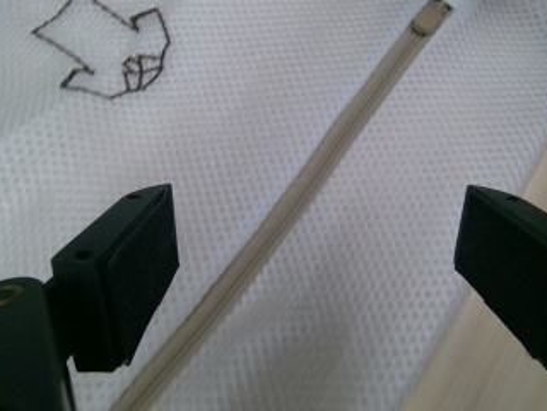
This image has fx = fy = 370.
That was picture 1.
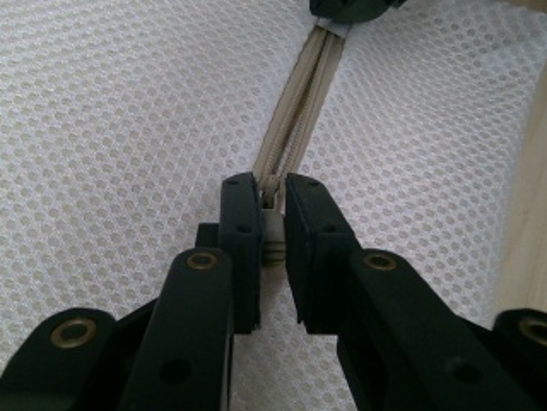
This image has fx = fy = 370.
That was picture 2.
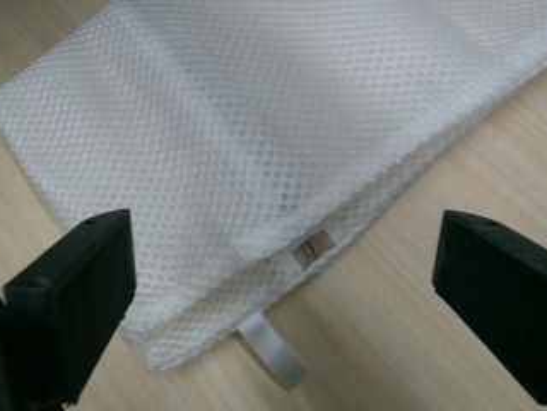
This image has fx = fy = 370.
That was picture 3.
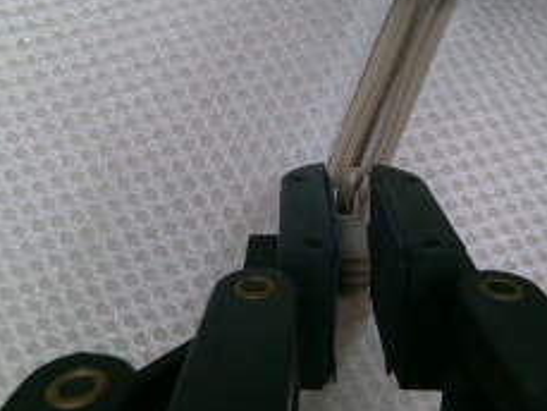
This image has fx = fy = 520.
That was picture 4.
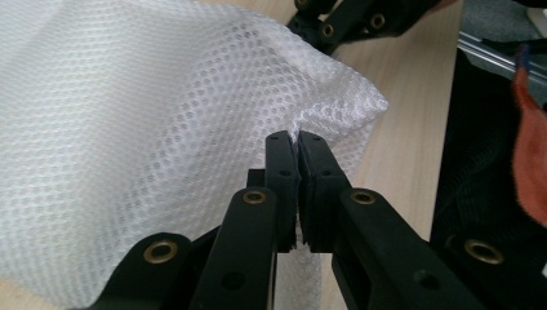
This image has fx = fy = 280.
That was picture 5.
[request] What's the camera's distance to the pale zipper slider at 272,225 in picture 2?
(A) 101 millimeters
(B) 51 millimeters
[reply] A
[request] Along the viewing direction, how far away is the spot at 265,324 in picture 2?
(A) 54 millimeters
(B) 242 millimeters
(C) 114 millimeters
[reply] C
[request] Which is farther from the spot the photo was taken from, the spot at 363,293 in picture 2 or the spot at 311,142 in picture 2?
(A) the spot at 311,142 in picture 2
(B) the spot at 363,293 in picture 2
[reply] A
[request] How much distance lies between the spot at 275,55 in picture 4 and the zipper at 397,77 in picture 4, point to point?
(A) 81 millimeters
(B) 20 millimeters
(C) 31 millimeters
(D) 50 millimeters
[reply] C
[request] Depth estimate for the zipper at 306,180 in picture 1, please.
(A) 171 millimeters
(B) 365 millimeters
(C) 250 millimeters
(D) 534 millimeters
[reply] A
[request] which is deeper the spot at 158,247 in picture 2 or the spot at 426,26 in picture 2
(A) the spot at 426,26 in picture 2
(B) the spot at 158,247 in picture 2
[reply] A
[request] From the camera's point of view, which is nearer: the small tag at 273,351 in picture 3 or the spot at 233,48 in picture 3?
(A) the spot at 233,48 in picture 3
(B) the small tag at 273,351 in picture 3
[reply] B
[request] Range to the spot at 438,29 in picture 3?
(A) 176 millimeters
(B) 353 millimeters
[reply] A
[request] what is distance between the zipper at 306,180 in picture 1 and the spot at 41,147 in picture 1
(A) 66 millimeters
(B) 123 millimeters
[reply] B
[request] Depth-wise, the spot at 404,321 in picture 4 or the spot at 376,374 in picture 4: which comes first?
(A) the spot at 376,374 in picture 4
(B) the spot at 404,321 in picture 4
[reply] B
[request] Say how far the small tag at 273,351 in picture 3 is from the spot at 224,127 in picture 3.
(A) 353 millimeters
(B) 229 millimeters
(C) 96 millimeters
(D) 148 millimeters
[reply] C
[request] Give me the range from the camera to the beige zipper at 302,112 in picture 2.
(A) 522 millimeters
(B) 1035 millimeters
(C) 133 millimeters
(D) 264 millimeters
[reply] C
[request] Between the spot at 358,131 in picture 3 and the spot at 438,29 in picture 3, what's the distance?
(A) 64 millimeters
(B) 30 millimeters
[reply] A
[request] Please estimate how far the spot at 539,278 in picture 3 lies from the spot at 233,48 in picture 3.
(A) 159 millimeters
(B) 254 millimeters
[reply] A
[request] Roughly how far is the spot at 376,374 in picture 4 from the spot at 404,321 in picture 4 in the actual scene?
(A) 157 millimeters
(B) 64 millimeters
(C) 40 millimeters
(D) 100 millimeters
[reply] C
